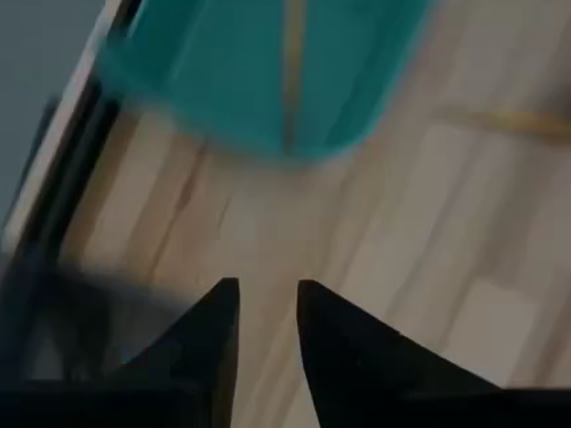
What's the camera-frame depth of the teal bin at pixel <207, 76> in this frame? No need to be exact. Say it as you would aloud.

Twenty-eight centimetres.

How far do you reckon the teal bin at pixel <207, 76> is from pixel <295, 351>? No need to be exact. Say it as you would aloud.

Nineteen centimetres.

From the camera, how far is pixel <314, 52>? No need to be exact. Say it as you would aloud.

Twenty-nine centimetres.

